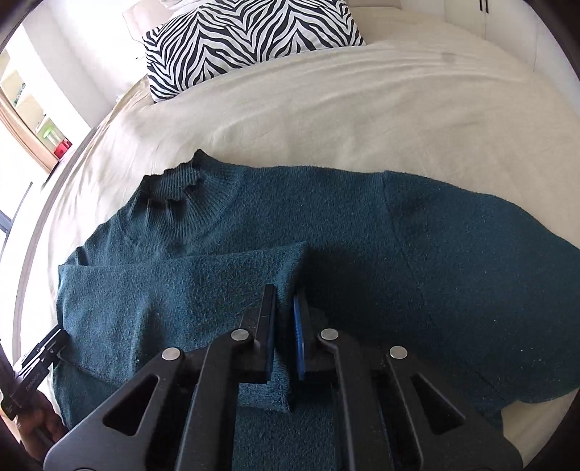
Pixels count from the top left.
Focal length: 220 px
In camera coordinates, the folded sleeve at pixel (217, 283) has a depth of fourteen centimetres.
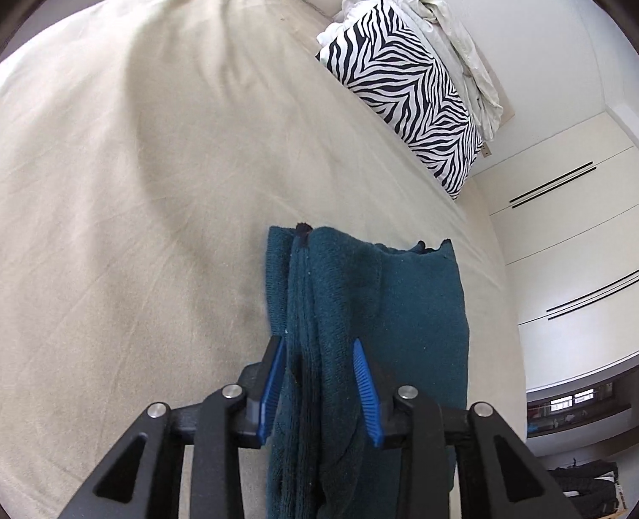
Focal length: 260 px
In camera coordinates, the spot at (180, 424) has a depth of six centimetres.
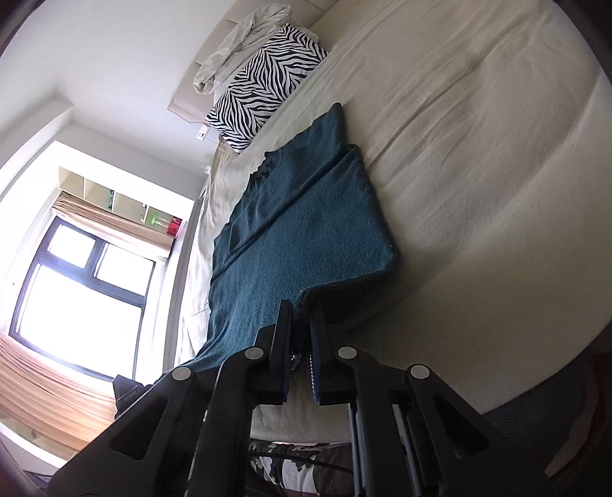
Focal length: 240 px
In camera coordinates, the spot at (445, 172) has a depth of twenty centimetres.
